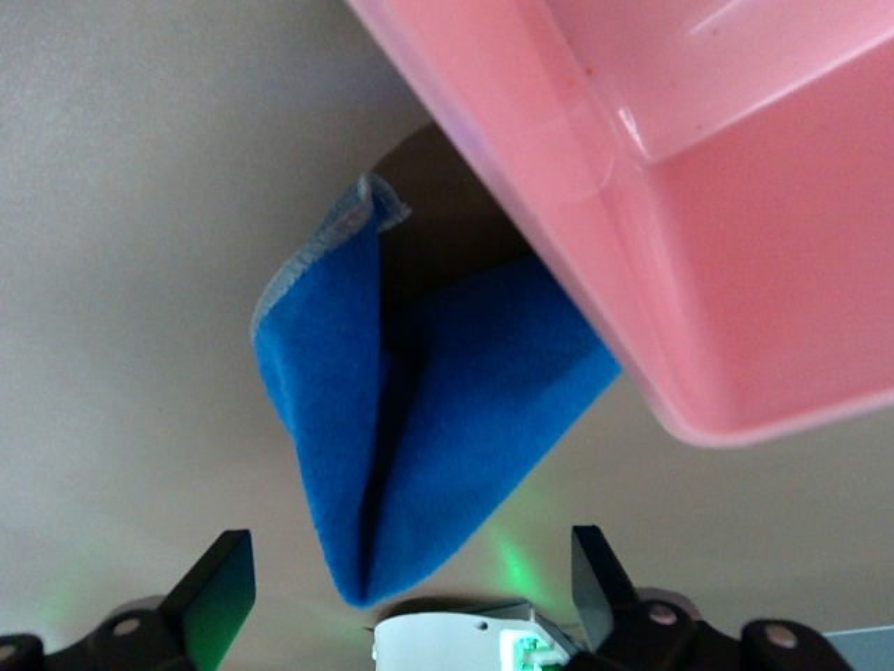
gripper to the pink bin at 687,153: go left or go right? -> I'd say right.
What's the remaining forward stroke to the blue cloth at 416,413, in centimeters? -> Still 2.2 centimeters.
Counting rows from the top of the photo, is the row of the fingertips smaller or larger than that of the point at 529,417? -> The row number is larger for the fingertips.
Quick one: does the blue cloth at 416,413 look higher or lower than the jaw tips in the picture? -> In the picture, the blue cloth at 416,413 appears higher than the jaw tips.
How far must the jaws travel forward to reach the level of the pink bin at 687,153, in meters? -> 0.017 meters in the pointing direction.
